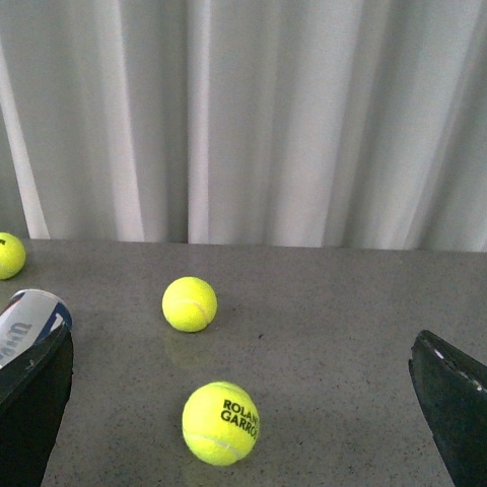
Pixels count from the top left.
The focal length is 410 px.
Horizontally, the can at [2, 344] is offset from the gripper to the left.
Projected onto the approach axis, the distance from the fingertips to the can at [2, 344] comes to 0.197 m.
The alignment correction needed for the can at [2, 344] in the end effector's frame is 0.191 m to the left and 0.190 m down.
